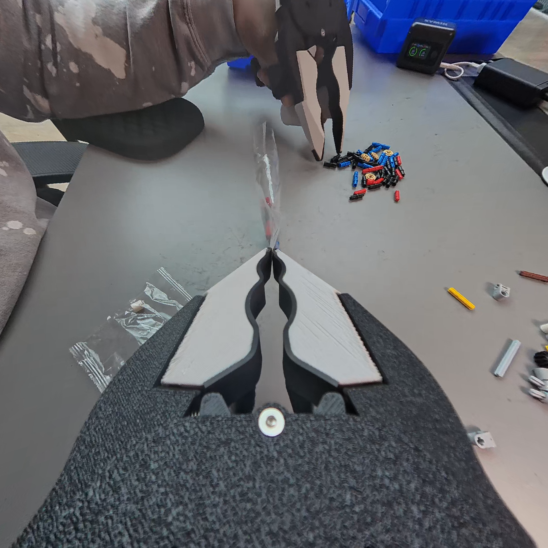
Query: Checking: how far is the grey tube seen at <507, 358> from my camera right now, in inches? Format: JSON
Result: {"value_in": 7.1}
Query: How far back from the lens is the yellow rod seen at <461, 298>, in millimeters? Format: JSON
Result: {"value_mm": 204}
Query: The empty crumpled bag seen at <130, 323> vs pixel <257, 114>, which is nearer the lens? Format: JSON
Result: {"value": "empty crumpled bag seen at <130, 323>"}
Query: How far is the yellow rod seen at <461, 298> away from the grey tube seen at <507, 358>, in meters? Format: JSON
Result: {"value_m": 0.053}
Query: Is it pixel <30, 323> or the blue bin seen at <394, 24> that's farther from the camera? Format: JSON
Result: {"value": "blue bin seen at <394, 24>"}
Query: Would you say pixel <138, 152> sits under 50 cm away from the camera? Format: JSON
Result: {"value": true}
